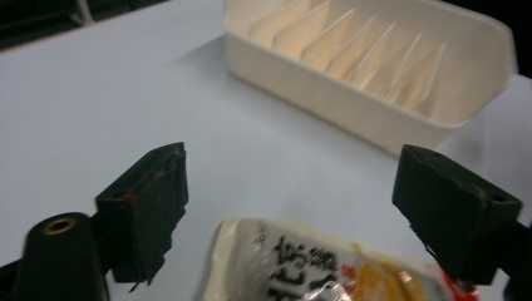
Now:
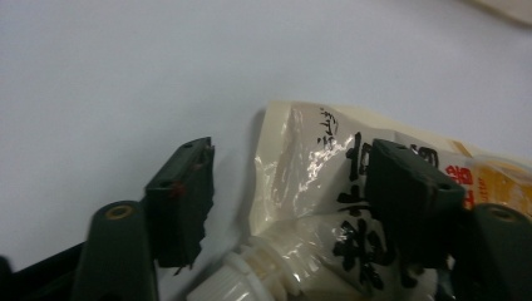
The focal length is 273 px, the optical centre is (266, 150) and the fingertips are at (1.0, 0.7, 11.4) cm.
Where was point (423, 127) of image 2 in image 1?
[332, 232]
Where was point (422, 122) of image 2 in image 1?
[332, 228]
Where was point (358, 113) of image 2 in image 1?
[284, 222]
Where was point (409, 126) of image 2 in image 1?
[323, 231]
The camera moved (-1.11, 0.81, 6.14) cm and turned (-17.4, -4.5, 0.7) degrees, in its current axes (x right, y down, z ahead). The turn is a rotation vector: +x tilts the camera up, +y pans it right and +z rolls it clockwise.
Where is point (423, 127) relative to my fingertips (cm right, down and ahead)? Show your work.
Match in image 1: (332, 232)
Lens distortion: small
Corrected for the turn = (332, 232) rotated by (17.4, 4.5, -0.7) degrees = (352, 147)
Disparity in x = 352 − 423 = -71 px
Pixels from centre = 352 − 266 = 86 px
Depth = (focal length × move right − pixels from centre × move ahead) / disparity = (273 × (-1.11) − 86 × 6.14) / (-71) = (-303.03 − 528.04) / (-71) = -831.07 / (-71) = 11.7 cm
Right of the camera = (x − centre x) × depth / focal length = (423 − 266) × 11.7 / 273 = 6.7 cm
Down from the camera = (y − centre y) × depth / focal length = (127 − 150) × 11.7 / 273 = -1.0 cm
From the fingertips = (right, down, depth) − fingertips = (6.7, -1.0, 11.7) − (1.0, 0.7, 11.4) = (5.7, -1.7, 0.3) cm
If I closed now, would that point be between the fingertips? no
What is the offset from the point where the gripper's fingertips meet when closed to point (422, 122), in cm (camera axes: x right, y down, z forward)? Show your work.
Match in image 1: (332, 228)
Lens distortion: small
Corrected for the turn = (332, 228) rotated by (17.4, 4.5, -0.7) degrees = (353, 143)
Disparity in x = 353 − 422 = -69 px
Pixels from centre = 353 − 266 = 87 px
Depth = (focal length × move right − pixels from centre × move ahead) / disparity = (273 × (-1.11) − 87 × 6.14) / (-69) = (-303.03 − 534.18) / (-69) = -837.21 / (-69) = 12.1 cm
Right of the camera = (x − centre x) × depth / focal length = (422 − 266) × 12.1 / 273 = 6.9 cm
Down from the camera = (y − centre y) × depth / focal length = (122 − 150) × 12.1 / 273 = -1.2 cm
From the fingertips = (right, down, depth) − fingertips = (6.9, -1.2, 12.1) − (1.0, 0.7, 11.4) = (5.9, -1.9, 0.7) cm
If I closed now, would that point be between the fingertips? no
